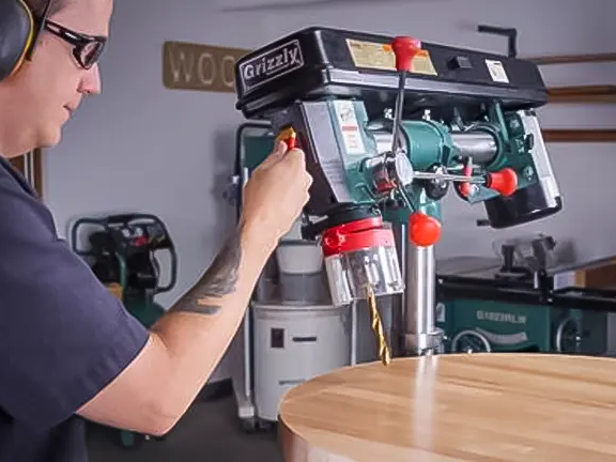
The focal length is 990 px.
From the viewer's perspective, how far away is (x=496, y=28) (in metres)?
4.51

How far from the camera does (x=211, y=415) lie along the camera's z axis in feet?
16.3

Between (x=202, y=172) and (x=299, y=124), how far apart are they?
158 inches

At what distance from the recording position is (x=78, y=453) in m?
1.14

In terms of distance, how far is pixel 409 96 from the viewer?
1469 millimetres

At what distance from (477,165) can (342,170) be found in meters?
0.39

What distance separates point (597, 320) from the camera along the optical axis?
413 centimetres

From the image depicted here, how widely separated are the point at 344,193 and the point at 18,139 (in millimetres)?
418

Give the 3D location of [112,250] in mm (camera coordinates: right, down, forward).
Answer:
(-888, 90, 4543)

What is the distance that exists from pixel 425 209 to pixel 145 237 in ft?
10.7

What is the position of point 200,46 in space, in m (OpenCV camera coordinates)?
(-0.56, -0.96, 5.16)

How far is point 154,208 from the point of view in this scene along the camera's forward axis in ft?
16.7

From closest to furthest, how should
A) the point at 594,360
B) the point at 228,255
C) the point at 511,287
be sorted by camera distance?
the point at 228,255, the point at 594,360, the point at 511,287

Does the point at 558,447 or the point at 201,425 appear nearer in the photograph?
the point at 558,447

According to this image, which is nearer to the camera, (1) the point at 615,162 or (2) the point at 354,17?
(1) the point at 615,162

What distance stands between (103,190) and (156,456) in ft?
4.32

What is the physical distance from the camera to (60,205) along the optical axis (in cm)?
466

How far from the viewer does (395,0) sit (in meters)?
5.00

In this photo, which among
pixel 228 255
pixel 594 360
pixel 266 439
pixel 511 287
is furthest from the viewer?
pixel 266 439

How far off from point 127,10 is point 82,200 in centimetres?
96

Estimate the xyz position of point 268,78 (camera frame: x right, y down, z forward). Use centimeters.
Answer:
(-5, -21, 135)

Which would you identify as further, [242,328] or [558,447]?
[242,328]

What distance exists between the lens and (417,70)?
1444 millimetres
